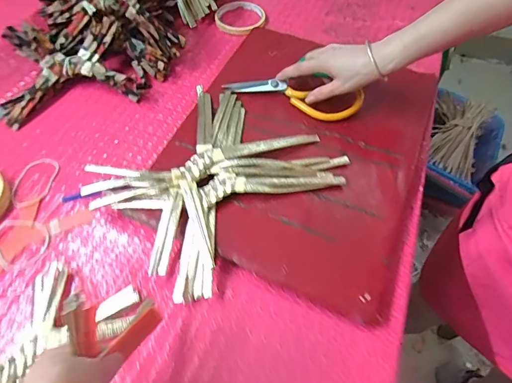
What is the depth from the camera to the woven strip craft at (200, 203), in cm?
45.7
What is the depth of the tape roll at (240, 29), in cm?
67.2
